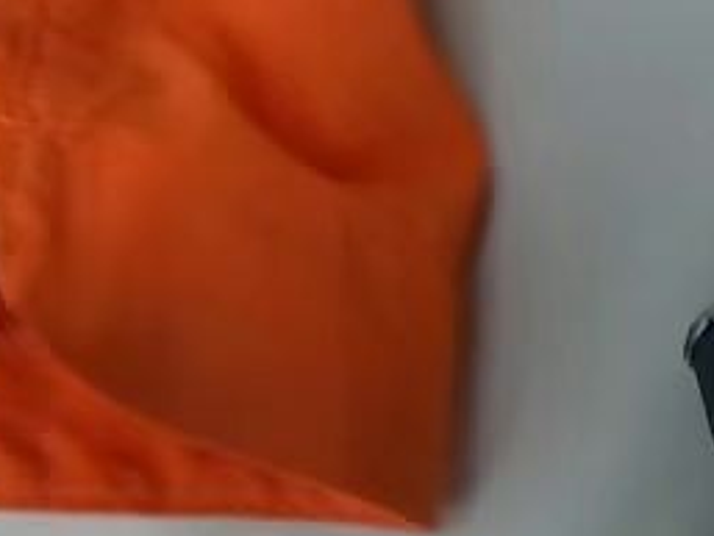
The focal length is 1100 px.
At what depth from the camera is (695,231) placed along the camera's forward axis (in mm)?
102

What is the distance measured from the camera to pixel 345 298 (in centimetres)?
10.9

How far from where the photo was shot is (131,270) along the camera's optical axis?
11.1cm

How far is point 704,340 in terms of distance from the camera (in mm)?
101

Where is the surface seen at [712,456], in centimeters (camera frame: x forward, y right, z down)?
(10.0, 3.1, 1.7)

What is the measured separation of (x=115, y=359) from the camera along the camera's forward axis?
10.9cm

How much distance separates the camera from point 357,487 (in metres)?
0.10

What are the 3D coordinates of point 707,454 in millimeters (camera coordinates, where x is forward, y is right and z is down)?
(101, 31, 17)

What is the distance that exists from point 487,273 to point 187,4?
4.3 centimetres

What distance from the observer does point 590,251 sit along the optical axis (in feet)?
0.35

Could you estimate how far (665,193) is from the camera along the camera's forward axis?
0.338 ft

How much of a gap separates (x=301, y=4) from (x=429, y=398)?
42 millimetres

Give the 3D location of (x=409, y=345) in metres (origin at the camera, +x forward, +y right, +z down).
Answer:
(0.109, 0.005, 0.008)

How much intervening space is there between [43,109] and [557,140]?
55 millimetres

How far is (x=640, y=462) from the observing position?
0.10m

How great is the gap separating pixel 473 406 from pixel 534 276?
1.4cm
